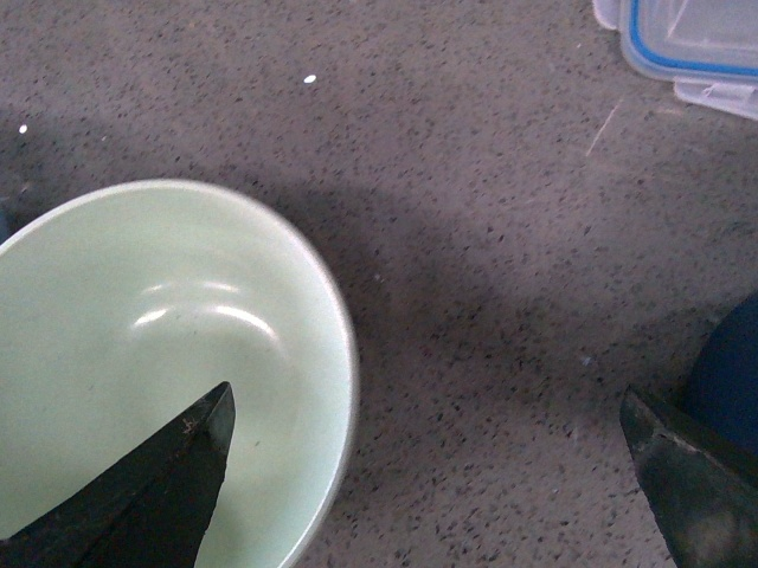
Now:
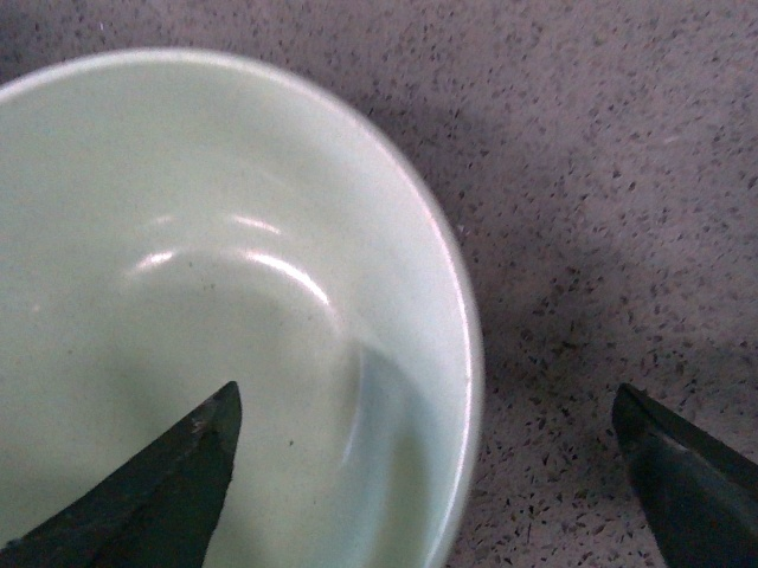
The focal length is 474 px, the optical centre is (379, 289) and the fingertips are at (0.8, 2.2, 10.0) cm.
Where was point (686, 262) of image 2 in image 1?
[541, 291]
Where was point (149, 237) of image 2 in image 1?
[147, 299]
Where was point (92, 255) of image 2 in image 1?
[104, 316]
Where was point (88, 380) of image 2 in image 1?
[107, 406]
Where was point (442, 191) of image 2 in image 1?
[362, 250]
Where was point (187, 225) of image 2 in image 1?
[174, 289]
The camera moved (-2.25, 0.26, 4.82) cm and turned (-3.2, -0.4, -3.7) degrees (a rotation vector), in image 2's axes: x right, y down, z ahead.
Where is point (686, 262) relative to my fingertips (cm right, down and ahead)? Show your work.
Same point in image 1: (541, 291)
Lens distortion: small
Without the rotation = (541, 291) rotated by (3.2, 0.4, 3.7) degrees = (545, 275)
Disparity in x = 545 - 686 = -141 px
Pixels from centre = 545 - 379 = 166 px
Depth = (focal length * move right - pixels from centre * move ahead) / disparity = (474 * (-2.25) - 166 * 4.82) / (-141) = (-1066.5 - 800.12) / (-141) = -1866.62 / (-141) = 13.2 cm
Right of the camera = (x - centre x) * depth / focal length = (686 - 379) * 13.2 / 474 = 8.5 cm
Down from the camera = (y - centre y) * depth / focal length = (262 - 289) * 13.2 / 474 = -0.8 cm
Offset = (right, down, depth) - fingertips = (8.5, -0.8, 13.2) - (0.8, 2.2, 10.0) = (7.7, -3.0, 3.2) cm
Between the fingers? no
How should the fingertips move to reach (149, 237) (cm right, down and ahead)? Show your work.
Same point in image 1: (147, 299)
Lens distortion: small
Without the rotation = (147, 299) rotated by (3.2, 0.4, 3.7) degrees = (151, 258)
Disparity in y = 258 - 237 = 21 px
Pixels from centre = 258 - 289 = -31 px
Depth = (focal length * move down - pixels from centre * move ahead) / disparity = (474 * 0.26 - (-31) * 4.82) / 21 = (123.24 - (-149.42)) / 21 = 272.66 / 21 = 13.0 cm
Right of the camera = (x - centre x) * depth / focal length = (149 - 379) * 13.0 / 474 = -6.3 cm
Down from the camera = (y - centre y) * depth / focal length = (237 - 289) * 13.0 / 474 = -1.4 cm
Offset = (right, down, depth) - fingertips = (-6.3, -1.4, 13.0) - (0.8, 2.2, 10.0) = (-7.1, -3.6, 3.0) cm
Between the fingers? no
